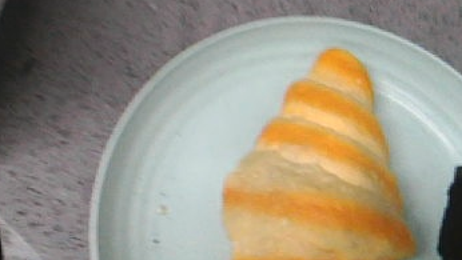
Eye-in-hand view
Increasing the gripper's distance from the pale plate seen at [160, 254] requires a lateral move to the right.
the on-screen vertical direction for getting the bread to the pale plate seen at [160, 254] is down
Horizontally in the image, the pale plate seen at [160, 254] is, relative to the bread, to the left.
